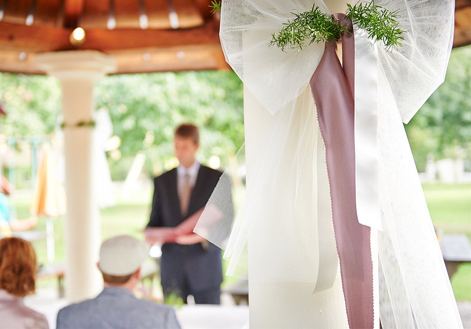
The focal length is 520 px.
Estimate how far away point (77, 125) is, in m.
5.164
